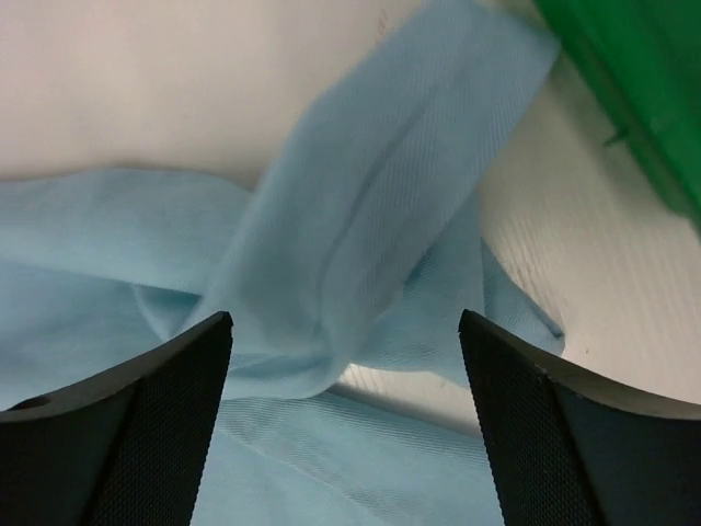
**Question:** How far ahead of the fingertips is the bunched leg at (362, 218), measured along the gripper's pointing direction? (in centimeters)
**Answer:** 5.6

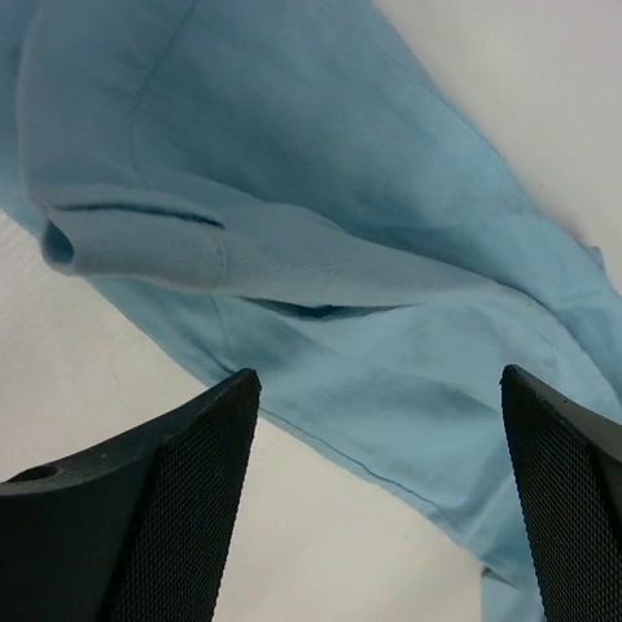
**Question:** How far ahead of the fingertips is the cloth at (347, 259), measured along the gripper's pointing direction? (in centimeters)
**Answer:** 6.9

